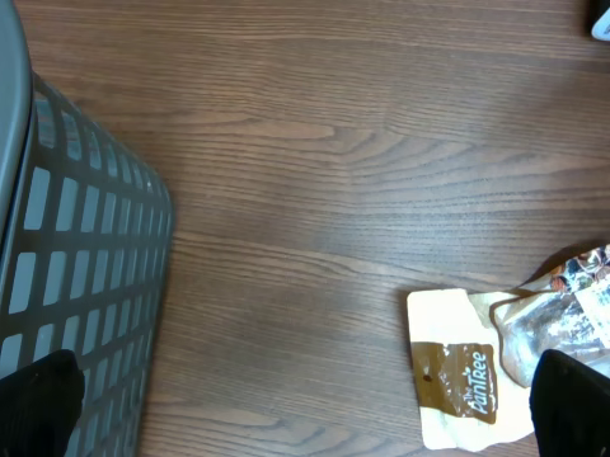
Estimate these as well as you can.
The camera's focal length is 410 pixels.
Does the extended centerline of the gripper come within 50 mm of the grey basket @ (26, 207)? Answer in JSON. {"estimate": false}
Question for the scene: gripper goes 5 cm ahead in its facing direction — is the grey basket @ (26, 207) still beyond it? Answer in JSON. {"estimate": true}
